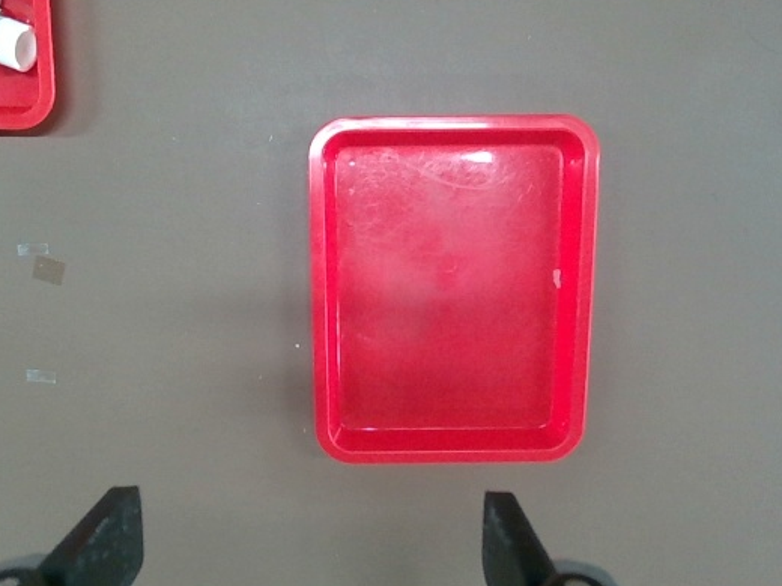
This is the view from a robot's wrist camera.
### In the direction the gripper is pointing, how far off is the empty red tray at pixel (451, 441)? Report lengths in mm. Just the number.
407

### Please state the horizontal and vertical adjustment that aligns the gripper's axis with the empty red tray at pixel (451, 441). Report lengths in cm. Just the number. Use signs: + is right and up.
[+11.0, -13.8]

